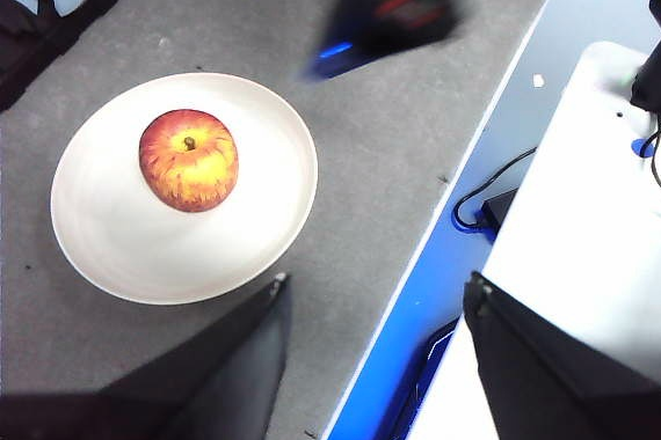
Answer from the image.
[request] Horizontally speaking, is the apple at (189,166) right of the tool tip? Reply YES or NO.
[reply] NO
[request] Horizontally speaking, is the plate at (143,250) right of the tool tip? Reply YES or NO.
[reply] NO
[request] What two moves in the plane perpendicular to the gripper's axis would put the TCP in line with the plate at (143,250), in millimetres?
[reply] Shift 180 mm left and 117 mm down.
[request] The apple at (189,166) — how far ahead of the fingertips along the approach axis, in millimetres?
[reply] About 249 mm, forward only.
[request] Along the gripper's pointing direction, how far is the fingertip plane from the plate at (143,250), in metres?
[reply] 0.245 m or so.
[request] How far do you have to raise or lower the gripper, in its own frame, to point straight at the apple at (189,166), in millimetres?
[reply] It's 50 mm down in the gripper's frame.
